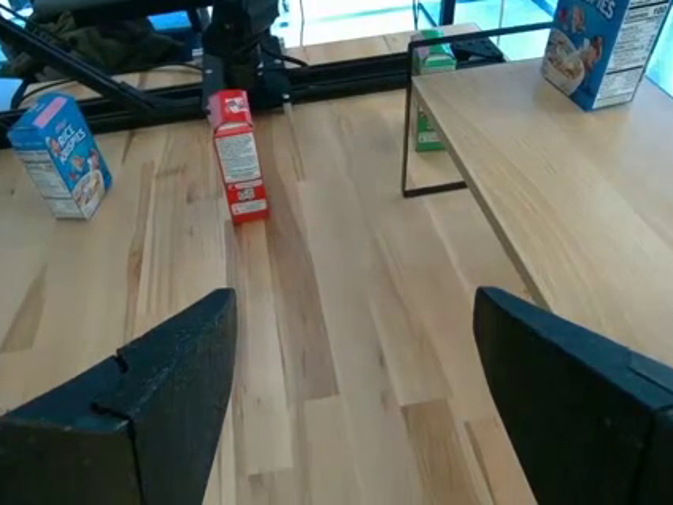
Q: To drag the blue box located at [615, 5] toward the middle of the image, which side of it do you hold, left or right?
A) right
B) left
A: B
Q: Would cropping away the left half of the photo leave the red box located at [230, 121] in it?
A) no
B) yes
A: A
